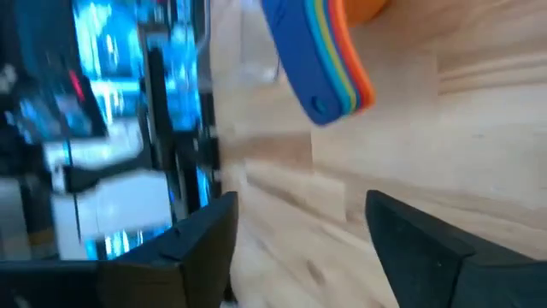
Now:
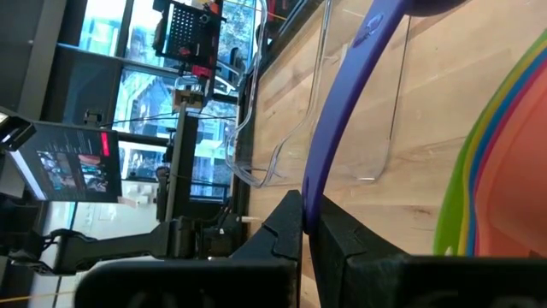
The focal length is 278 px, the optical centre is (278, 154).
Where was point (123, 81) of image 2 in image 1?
[78, 17]
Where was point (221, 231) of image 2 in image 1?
[196, 146]
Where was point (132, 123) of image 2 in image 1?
[102, 62]
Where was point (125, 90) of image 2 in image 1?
[83, 28]
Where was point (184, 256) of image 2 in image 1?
[166, 167]
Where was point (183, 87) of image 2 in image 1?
[145, 17]
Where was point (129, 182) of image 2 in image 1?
[115, 123]
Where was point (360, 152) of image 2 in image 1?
[268, 59]
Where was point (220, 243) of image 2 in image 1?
[195, 154]
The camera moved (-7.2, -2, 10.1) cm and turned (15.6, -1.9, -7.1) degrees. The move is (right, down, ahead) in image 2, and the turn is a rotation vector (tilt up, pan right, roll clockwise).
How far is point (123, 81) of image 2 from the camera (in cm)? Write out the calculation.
Same point in image 1: (78, 17)
Lens distortion: small
Without the rotation = (78, 17) rotated by (-15.6, 1.9, 7.1) degrees = (122, 84)
Disparity in y = 84 - 81 = 3 px, too small to triangulate
Depth ≈ 320.4 cm
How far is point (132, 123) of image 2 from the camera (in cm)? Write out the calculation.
Same point in image 1: (102, 62)
Lens distortion: small
Without the rotation = (102, 62) rotated by (-15.6, 1.9, 7.1) degrees = (132, 123)
Disparity in x = 132 - 132 = 0 px, too small to triangulate
Depth ≈ 315.6 cm
